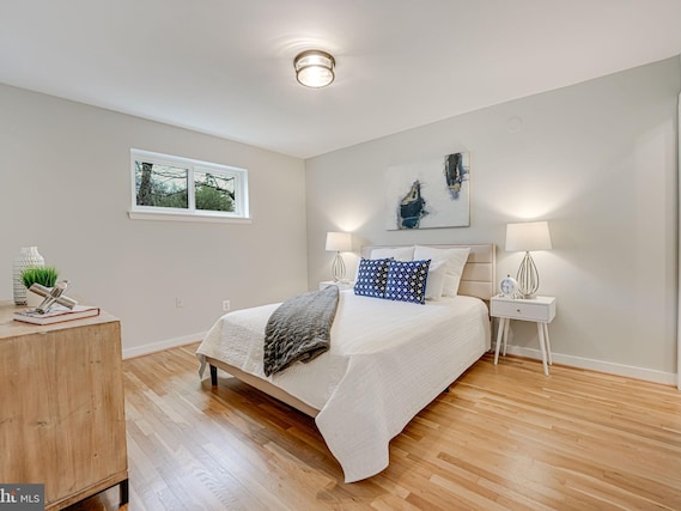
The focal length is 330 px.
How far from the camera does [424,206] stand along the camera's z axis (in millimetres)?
3626

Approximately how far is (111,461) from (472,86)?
11.0ft

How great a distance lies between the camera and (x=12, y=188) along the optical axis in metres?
2.61

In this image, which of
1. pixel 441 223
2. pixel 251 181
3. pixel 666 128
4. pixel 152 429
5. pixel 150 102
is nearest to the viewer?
pixel 152 429

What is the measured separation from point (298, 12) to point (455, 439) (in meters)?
2.55

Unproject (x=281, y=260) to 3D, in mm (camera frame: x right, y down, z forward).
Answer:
(-825, 67, 4637)

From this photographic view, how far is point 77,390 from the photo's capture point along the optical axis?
4.25 ft

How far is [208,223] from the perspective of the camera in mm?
3817

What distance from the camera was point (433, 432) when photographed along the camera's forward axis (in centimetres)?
190

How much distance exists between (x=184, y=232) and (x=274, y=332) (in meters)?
2.15

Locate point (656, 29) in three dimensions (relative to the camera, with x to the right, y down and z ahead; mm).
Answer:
(1973, -1411, 2009)

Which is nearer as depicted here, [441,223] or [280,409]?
[280,409]

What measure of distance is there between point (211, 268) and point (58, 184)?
1559 millimetres

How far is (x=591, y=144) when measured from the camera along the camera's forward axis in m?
2.66

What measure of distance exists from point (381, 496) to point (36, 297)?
6.09 feet

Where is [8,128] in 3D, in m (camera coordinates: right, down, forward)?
(-2.59, -0.99, 2.59)

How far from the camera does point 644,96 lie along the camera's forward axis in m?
2.43

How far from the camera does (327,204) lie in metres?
4.65

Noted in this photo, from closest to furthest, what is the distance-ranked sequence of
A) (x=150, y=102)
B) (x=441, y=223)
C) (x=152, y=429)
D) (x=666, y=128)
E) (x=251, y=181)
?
(x=152, y=429) < (x=666, y=128) < (x=150, y=102) < (x=441, y=223) < (x=251, y=181)

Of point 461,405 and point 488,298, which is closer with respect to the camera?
point 461,405

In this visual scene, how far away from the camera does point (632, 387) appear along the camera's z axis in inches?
94.3

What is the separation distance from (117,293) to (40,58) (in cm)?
192

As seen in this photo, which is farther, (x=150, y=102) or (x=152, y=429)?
(x=150, y=102)
